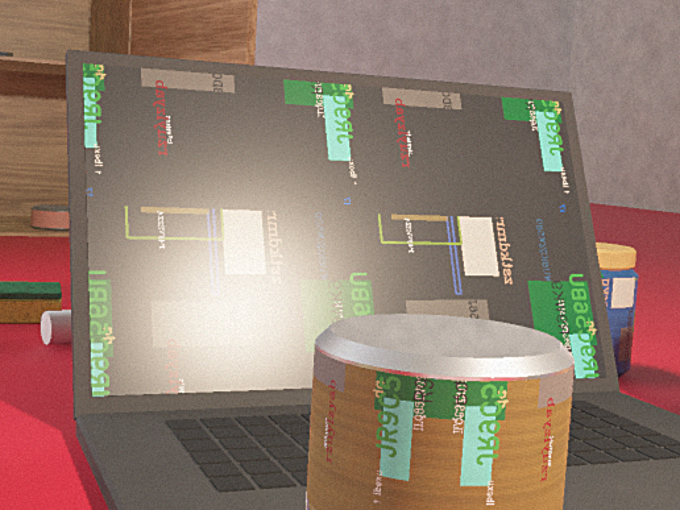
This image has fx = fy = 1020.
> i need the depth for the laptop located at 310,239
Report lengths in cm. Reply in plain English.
Maybe 62.1 cm.
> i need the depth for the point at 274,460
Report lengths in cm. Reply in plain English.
Maybe 48.4 cm.
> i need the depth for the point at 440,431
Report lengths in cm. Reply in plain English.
Maybe 25.9 cm.
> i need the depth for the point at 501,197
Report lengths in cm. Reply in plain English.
Maybe 68.0 cm.
